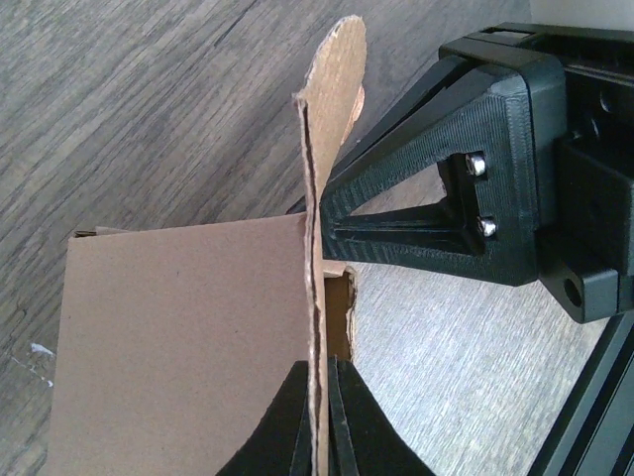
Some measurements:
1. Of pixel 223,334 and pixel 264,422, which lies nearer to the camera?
Pixel 264,422
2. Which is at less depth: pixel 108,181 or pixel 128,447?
Pixel 128,447
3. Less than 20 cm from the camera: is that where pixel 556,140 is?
Yes
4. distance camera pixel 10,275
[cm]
19.5 cm
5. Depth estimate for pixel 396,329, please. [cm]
22.5 cm
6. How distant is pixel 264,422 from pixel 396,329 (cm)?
17.1 cm
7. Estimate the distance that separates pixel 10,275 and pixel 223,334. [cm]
15.1 cm
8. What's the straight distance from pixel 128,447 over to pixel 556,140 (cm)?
15.4 cm
